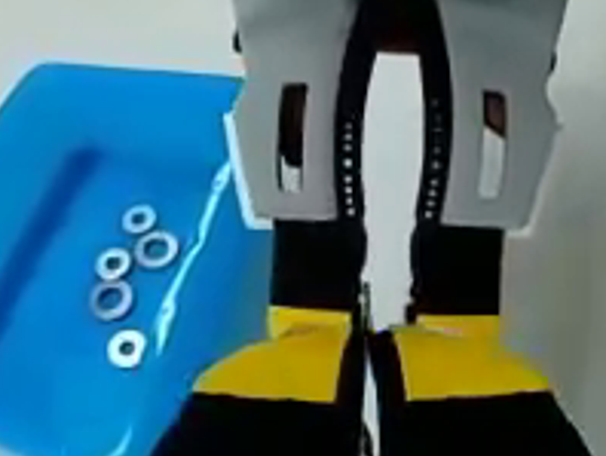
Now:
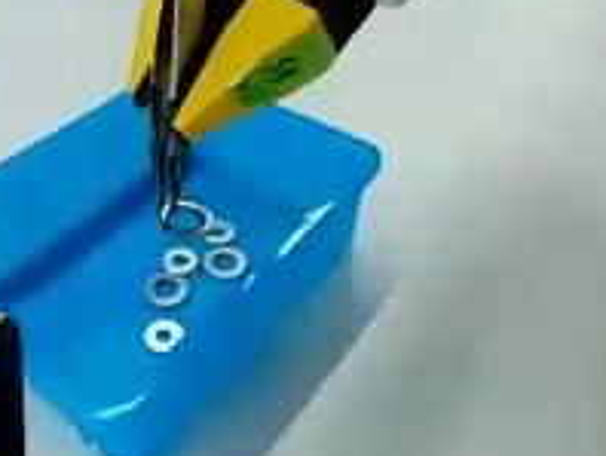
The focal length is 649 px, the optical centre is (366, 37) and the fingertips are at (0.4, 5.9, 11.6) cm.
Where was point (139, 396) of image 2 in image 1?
[127, 431]
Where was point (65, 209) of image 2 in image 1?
out of view
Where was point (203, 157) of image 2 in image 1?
[96, 148]
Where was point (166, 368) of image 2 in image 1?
[144, 382]
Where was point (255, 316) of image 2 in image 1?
[208, 293]
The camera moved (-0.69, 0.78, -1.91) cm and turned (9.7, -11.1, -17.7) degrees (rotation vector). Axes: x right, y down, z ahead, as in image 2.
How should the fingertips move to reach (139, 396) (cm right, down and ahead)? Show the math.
Same point in image 1: (127, 431)
Lens distortion: large, but it has little effect on this depth
Without the rotation = (127, 431) rotated by (-9.7, 11.1, 17.7) degrees = (114, 481)
Parallax in y = 481 − 396 = 85 px
Pixels from centre = 481 − 37 = 444 px
Depth = (focal length × move down − pixels from centre × move ahead) / parallax = (649 × 0.78 − 444 × (-1.91)) / 85 = (506.22 − (-848.04)) / 85 = 1354.26 / 85 = 15.9 cm
Right of the camera ≈ -6.6 cm
Down from the camera ≈ 10.4 cm
Offset = (right, down, depth) − fingertips = (-6.6, 10.4, 15.9) − (0.4, 5.9, 11.6) = (-7.0, 4.5, 4.3) cm
Between the fingers? no
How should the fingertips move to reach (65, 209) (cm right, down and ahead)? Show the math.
Same point in image 1: out of view, so can't triangulate
Depth by eye ≈ 26.2 cm
Right of the camera ≈ -13.5 cm
Down from the camera ≈ 7.8 cm
Offset = (right, down, depth) − fingertips = (-13.5, 7.8, 26.2) − (0.4, 5.9, 11.6) = (-13.9, 1.9, 14.6) cm
Between the fingers? no
